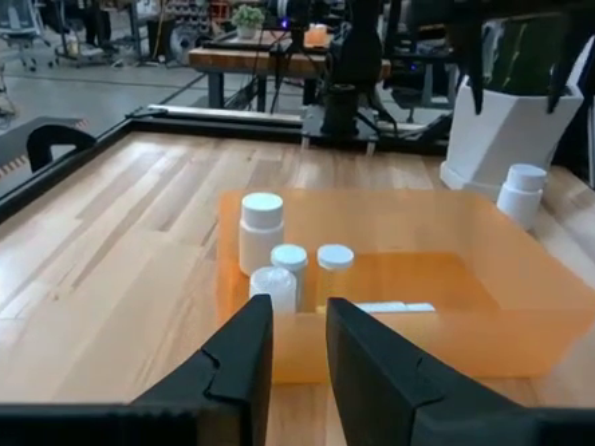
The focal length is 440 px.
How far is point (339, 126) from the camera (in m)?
0.725
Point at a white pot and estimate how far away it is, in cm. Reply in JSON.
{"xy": [500, 138], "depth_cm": 51.3}
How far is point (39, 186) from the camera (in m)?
0.545
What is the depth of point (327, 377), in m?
0.296
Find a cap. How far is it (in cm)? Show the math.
Pixel: (334, 253)
Opposite edges: (318, 257), (353, 257)
Size in pixels = 353 - 318 = 35 px
Real size ≈ 2.6 cm
Distance = focal length × real size / size in pixels = 440 × 2.6 / 35 = 32.7 cm
